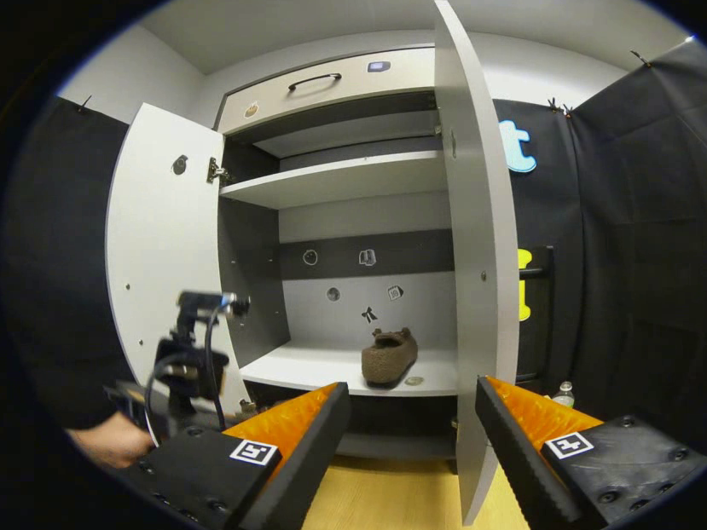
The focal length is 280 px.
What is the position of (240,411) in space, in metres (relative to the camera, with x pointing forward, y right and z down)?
(0.494, -0.272, 0.365)

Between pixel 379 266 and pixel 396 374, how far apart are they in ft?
1.167

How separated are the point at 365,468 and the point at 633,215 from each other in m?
1.217

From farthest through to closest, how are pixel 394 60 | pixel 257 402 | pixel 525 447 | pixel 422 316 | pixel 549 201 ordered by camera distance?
pixel 549 201, pixel 422 316, pixel 257 402, pixel 394 60, pixel 525 447

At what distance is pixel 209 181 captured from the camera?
1.600 ft

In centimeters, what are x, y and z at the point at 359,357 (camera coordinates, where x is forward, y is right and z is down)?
(61.8, 0.8, 24.9)

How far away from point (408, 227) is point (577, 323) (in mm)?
910

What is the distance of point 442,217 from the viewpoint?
675mm

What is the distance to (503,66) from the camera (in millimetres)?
942

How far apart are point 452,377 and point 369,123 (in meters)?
0.640

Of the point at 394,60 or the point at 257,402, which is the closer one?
the point at 394,60

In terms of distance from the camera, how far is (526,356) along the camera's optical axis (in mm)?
913

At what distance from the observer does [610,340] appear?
0.655 m

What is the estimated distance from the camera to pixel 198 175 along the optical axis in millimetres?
454

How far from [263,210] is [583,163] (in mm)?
1290

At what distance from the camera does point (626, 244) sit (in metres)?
0.597

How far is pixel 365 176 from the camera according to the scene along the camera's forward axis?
520 mm

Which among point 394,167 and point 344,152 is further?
point 344,152

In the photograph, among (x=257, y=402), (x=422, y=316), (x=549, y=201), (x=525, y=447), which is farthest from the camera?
(x=549, y=201)

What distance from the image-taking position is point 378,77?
41.2 cm

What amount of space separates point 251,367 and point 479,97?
2.223 ft

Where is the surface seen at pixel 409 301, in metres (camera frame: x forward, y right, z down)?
(0.705, 0.147, 0.109)
